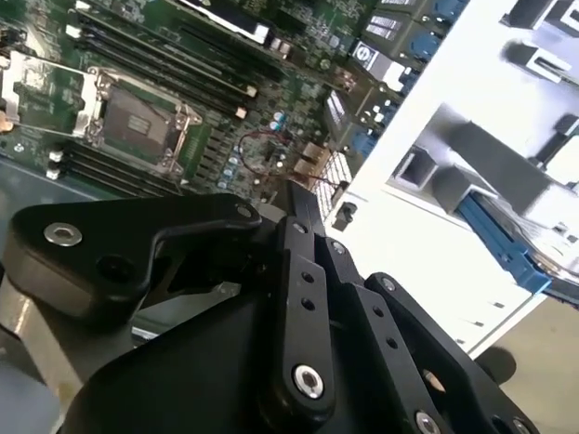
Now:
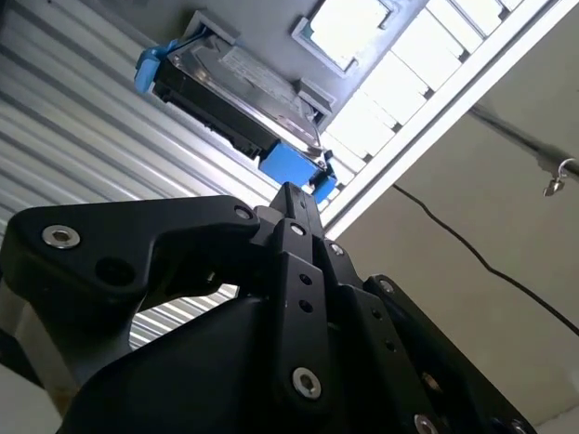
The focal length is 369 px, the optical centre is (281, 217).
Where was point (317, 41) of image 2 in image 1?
[550, 176]
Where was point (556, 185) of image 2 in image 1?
out of view
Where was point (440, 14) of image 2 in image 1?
out of view
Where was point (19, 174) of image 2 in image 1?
hidden
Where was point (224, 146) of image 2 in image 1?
[454, 253]
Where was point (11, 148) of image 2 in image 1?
hidden
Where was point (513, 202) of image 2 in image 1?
out of view
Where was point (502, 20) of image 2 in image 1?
out of view
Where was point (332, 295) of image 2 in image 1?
on the gripper
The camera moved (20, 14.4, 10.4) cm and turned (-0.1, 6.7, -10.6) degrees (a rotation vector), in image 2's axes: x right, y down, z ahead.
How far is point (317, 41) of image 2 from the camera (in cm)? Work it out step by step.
Match in image 1: (550, 176)
Lens distortion: small
With the camera's turn undone = (550, 176) rotated by (0.1, -6.7, 10.6) degrees = (492, 221)
Parallax in y = 221 − 41 = 180 px
Pixels from centre = 221 − 217 = 4 px
Depth = (focal length × move down − pixels from centre × move ahead) / parallax = (369 × 14.4 − 4 × 10.4) / 180 = (5313.6 − 41.6) / 180 = 5272 / 180 = 29.3 cm
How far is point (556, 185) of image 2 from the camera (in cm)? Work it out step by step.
Match in image 1: out of view, so can't triangulate
Depth ≈ 46.5 cm
